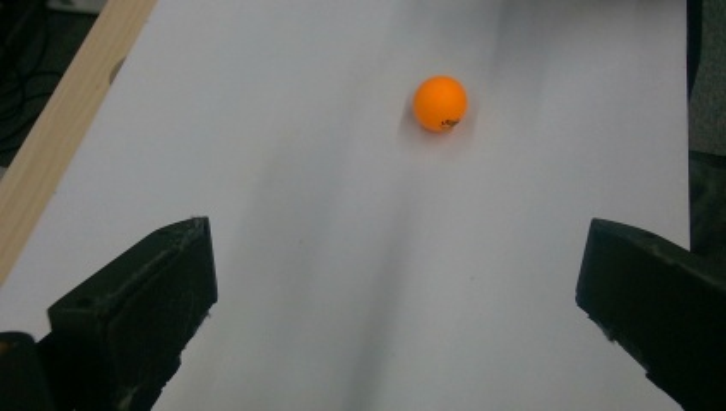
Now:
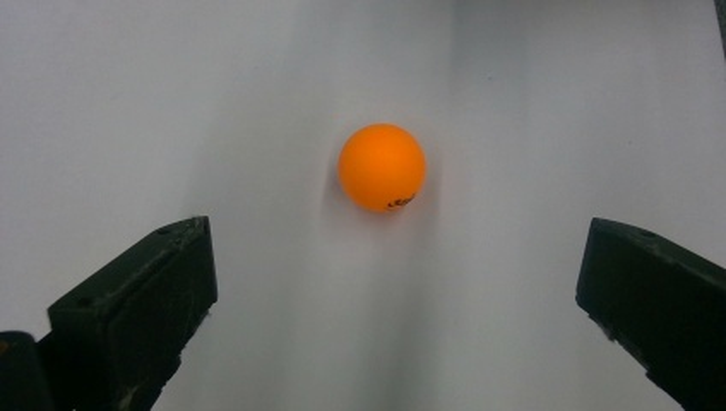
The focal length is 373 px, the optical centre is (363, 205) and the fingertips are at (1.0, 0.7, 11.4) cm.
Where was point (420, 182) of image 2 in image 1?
[463, 112]
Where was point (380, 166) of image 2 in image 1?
[440, 97]
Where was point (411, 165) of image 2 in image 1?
[459, 99]
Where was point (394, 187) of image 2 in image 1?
[447, 111]
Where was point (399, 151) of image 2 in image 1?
[452, 90]
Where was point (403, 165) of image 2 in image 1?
[454, 98]
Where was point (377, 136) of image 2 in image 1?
[440, 80]
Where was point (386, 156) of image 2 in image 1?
[443, 92]
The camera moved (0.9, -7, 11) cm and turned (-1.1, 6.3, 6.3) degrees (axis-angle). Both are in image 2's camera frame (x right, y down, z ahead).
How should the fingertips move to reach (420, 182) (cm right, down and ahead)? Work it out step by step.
Same point in image 1: (463, 112)
Lens distortion: small
Corrected for the turn = (463, 112) rotated by (1.1, -6.3, -6.3) degrees = (410, 98)
Disparity in y = 98 − 182 = -84 px
Pixels from centre = 98 − 205 = -107 px
Depth = (focal length × move down − pixels from centre × move ahead) ÷ disparity = (373 × (-7) − (-107) × 11) ÷ (-84) = (-2611 − (-1177)) ÷ (-84) = -1434 ÷ (-84) = 17.1 cm
Right of the camera = (x − centre x) × depth ÷ focal length = (420 − 363) × 17.1 ÷ 373 = 2.6 cm
Down from the camera = (y − centre y) × depth ÷ focal length = (182 − 205) × 17.1 ÷ 373 = -1.1 cm
From the fingertips = (right, down, depth) − fingertips = (2.6, -1.1, 17.1) − (1.0, 0.7, 11.4) = (1.6, -1.8, 5.7) cm
Would the fingertips close on that exact spot? no
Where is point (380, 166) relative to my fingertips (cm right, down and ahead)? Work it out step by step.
Same point in image 1: (440, 97)
Lens distortion: small
Corrected for the turn = (440, 97) rotated by (1.1, -6.3, -6.3) degrees = (386, 85)
Disparity in y = 85 − 166 = -81 px
Pixels from centre = 85 − 205 = -120 px
Depth = (focal length × move down − pixels from centre × move ahead) ÷ disparity = (373 × (-7) − (-120) × 11) ÷ (-81) = (-2611 − (-1320)) ÷ (-81) = -1291 ÷ (-81) = 15.9 cm
Right of the camera = (x − centre x) × depth ÷ focal length = (380 − 363) × 15.9 ÷ 373 = 0.7 cm
Down from the camera = (y − centre y) × depth ÷ focal length = (166 − 205) × 15.9 ÷ 373 = -1.7 cm
From the fingertips = (right, down, depth) − fingertips = (0.7, -1.7, 15.9) − (1.0, 0.7, 11.4) = (-0.3, -2.4, 4.5) cm
Would the fingertips close on that exact spot? no
